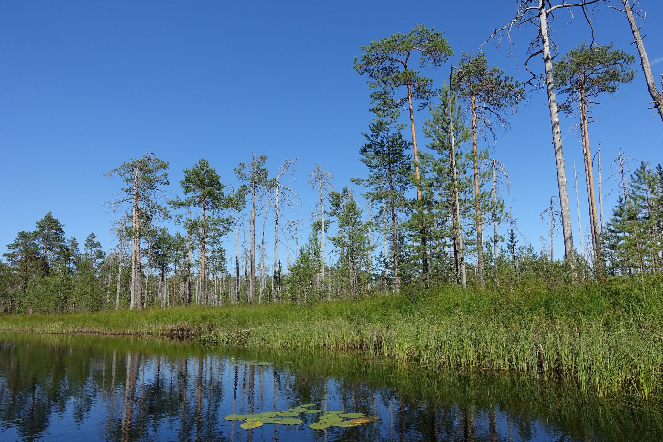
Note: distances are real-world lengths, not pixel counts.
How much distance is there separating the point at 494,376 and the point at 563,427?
2831 millimetres

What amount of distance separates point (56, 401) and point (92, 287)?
4063cm

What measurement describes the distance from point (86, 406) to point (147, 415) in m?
1.62

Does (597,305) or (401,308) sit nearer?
(597,305)

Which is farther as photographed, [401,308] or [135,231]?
[135,231]

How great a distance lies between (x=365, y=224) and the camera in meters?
27.2

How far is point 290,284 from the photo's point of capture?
28747 mm

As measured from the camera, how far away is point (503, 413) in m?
5.33

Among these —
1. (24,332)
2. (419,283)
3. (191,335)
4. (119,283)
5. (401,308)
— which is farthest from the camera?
(119,283)

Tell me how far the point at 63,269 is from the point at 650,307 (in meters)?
62.0

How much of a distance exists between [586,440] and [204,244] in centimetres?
2907

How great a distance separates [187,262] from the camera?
185ft

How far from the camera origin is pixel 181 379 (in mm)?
8718

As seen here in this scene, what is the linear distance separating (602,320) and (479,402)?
120 inches

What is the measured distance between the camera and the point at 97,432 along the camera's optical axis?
5195 millimetres

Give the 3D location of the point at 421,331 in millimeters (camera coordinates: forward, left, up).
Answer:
(9487, -2324, -2866)

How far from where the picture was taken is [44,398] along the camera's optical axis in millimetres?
7309

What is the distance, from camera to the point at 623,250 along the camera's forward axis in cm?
2350

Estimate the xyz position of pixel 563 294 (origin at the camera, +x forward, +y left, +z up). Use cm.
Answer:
(854, -540, -172)

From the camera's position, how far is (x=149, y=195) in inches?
1174

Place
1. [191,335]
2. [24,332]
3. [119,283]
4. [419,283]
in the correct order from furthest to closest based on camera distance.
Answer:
[119,283], [24,332], [191,335], [419,283]

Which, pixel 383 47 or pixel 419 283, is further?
pixel 383 47

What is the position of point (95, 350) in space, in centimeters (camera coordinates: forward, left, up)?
(1495, 960, -527)
